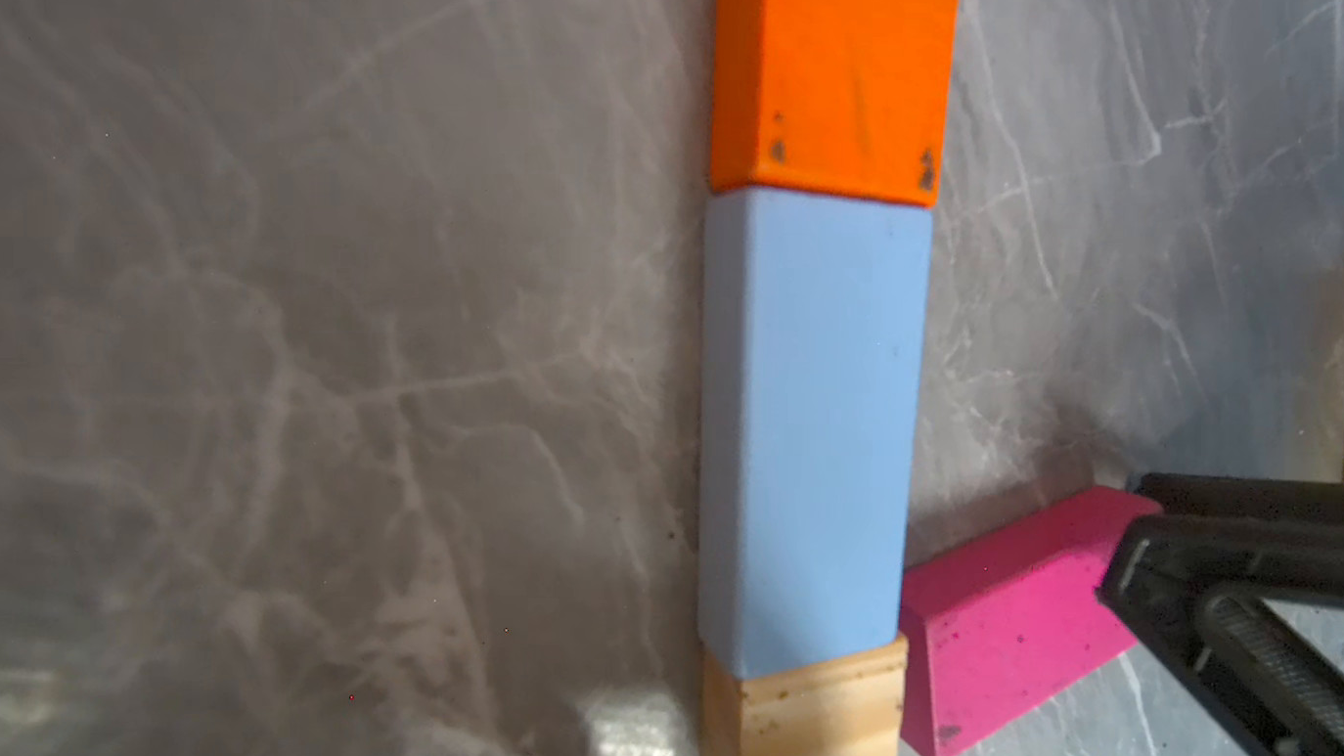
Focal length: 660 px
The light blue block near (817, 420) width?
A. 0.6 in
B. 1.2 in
B. 1.2 in

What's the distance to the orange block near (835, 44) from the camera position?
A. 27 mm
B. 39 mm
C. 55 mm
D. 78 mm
D. 78 mm

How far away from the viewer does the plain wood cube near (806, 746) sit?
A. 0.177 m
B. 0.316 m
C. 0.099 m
C. 0.099 m

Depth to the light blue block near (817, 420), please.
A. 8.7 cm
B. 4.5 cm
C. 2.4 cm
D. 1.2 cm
A. 8.7 cm

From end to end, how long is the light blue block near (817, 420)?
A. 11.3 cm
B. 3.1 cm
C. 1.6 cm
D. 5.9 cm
D. 5.9 cm

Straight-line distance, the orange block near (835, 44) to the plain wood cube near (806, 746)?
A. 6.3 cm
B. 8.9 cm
B. 8.9 cm

